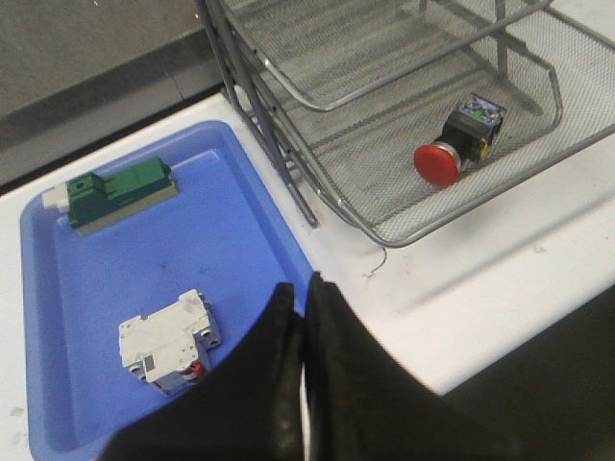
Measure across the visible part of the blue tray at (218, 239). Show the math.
Real size ~ 25.8 cm
Edge pixels: (26, 349), (274, 205)
Size in pixels = sqrt((274 - 26)**2 + (349 - 205)**2) = 287 px
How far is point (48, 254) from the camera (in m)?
0.517
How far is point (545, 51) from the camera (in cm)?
45.8
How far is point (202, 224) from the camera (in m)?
0.516
